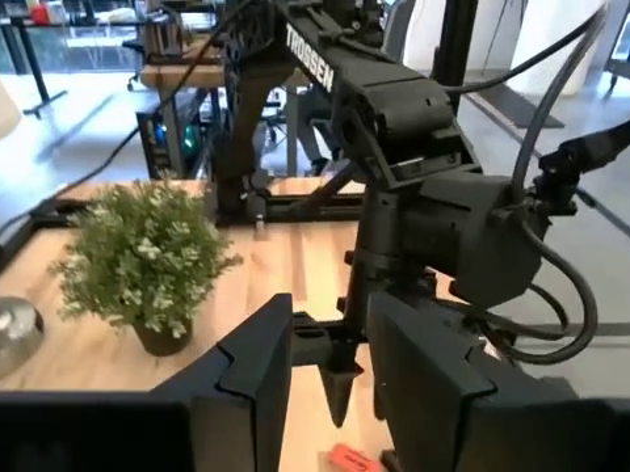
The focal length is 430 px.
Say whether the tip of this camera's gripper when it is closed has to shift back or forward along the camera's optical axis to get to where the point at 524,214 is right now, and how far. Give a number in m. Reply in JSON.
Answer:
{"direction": "forward", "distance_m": 0.137}

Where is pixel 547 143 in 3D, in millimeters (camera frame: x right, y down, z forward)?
(1821, -725, 3408)

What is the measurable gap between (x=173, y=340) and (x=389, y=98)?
383 millimetres

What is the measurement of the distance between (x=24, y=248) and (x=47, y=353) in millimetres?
281

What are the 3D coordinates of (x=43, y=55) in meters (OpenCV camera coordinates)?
(-2.631, -1.753, 3.980)

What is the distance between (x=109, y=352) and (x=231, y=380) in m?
0.544

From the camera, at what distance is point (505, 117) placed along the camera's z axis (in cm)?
397.8

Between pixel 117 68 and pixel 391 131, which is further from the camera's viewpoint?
pixel 117 68

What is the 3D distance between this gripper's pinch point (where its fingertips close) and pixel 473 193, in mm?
169

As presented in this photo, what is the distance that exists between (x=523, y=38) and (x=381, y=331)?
5119mm

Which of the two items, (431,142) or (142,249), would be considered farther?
(142,249)

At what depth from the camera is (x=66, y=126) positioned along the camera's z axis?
3.765m

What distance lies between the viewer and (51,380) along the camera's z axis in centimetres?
48.6

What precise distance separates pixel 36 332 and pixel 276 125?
2573 millimetres

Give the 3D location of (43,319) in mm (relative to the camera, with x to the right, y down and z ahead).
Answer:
(-380, 117, 572)

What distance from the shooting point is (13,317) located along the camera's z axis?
0.527 metres

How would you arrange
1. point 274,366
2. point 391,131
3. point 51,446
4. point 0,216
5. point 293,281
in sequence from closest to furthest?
point 51,446 → point 274,366 → point 391,131 → point 293,281 → point 0,216

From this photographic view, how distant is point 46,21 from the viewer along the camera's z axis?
12.082 ft

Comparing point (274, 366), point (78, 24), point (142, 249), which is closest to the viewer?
point (274, 366)

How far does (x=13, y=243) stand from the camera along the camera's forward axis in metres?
0.698

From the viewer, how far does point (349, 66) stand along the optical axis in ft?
1.075

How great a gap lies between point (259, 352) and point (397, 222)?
0.235 m

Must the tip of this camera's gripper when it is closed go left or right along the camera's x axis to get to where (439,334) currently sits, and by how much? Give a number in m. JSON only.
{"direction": "right", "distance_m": 0.019}

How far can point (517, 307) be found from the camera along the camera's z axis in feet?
6.421

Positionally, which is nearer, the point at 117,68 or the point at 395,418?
the point at 395,418

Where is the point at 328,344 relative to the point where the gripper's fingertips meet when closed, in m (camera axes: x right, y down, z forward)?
(0.005, 0.058, 0.196)

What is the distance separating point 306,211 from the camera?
80.6 centimetres
